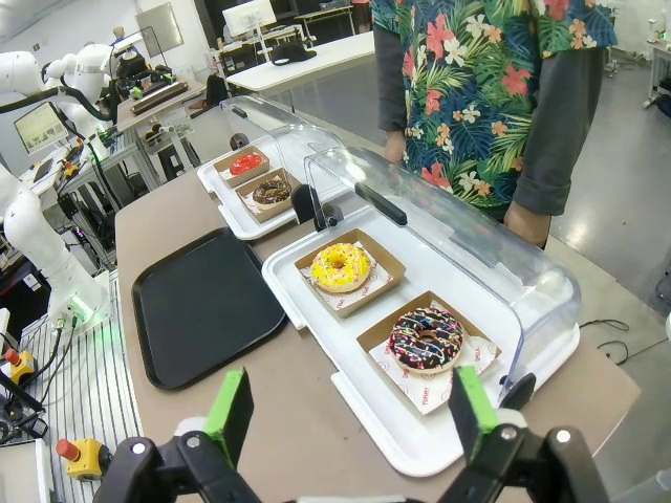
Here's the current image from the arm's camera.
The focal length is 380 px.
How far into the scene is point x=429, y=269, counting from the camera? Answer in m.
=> ~0.556 m.
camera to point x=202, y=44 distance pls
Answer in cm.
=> ~478.6 cm.
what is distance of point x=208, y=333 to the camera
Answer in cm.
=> ~59.1 cm.
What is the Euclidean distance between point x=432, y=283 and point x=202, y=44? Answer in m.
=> ~5.722 m.
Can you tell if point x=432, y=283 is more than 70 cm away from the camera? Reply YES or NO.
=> NO.
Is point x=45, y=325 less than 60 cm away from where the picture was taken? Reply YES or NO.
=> NO.
